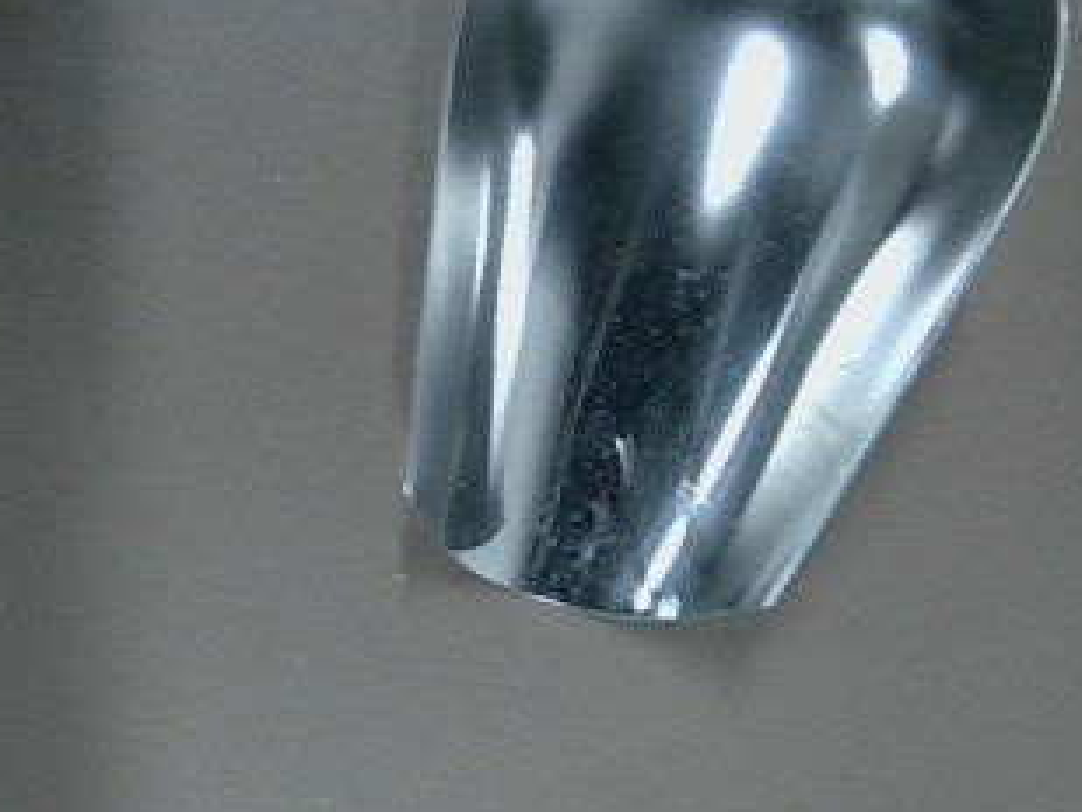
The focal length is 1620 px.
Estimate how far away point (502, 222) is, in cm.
28.2
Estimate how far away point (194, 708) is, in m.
0.309
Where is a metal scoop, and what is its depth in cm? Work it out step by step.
Pixel: (740, 194)
Endpoints: (445, 95), (984, 249)
Apparent span = √((984 - 445)² + (249 - 95)²) = 561 px
Real span ≈ 9.6 cm
Distance from the camera = focal length × real span / apparent span = 1620 × 9.6 / 561 = 27.7 cm
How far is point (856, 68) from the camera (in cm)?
27.3
